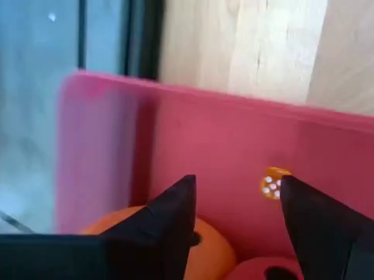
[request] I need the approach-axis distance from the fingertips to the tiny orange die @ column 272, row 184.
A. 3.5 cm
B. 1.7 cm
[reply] A.
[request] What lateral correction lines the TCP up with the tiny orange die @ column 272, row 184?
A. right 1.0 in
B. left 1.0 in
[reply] A.
